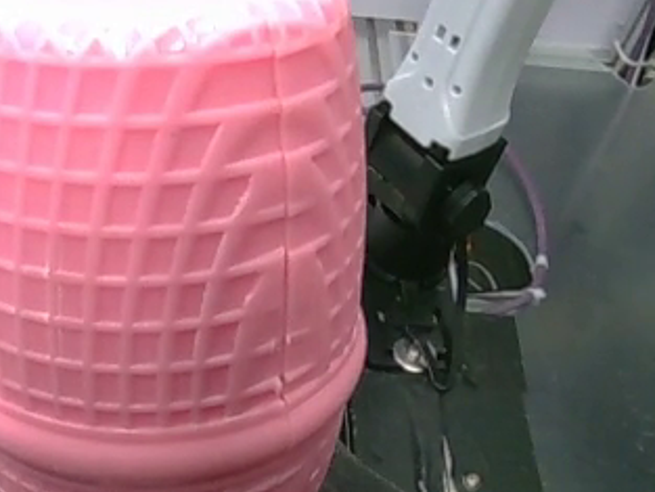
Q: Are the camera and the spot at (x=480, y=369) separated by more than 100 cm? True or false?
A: false
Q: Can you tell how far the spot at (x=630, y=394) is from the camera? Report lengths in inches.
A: 23.8 in from the camera.
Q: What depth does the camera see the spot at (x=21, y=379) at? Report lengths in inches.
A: About 2.6 in from the camera.
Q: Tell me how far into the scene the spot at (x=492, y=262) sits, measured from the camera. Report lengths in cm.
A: It's 66.5 cm away.
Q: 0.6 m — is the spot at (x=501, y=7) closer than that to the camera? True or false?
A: true
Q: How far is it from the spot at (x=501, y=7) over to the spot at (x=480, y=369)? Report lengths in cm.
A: About 25.5 cm, straight-line.
